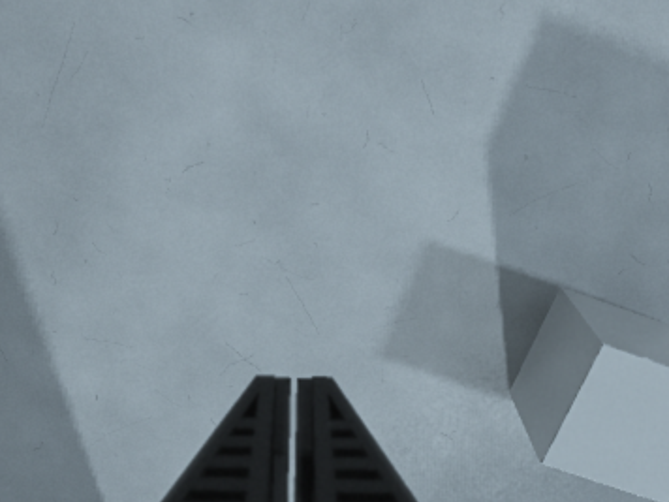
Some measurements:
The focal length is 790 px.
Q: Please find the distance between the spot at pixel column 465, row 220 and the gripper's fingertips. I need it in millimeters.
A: 155
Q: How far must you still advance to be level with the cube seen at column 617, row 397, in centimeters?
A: 9.6
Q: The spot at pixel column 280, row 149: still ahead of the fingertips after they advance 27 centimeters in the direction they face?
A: nope
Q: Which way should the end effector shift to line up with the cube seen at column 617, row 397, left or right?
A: right
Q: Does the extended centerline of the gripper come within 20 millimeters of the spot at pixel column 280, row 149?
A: yep
